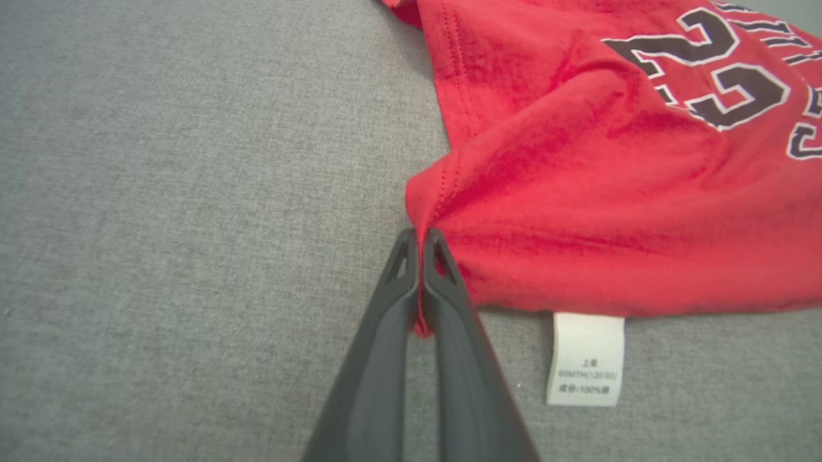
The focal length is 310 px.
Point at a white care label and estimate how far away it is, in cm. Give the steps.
Pixel: (585, 359)
Opposite edges: (582, 406), (590, 315)
Size in the image = sqrt((590 - 582)^2 + (406 - 315)^2) = 91 px
Actual size ≈ 3.2 cm
Depth = focal length * actual size / size in the image = 310 * 3.2 / 91 = 10.9 cm
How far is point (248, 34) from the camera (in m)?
0.176
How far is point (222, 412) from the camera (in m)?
0.090
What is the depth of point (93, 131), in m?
0.127
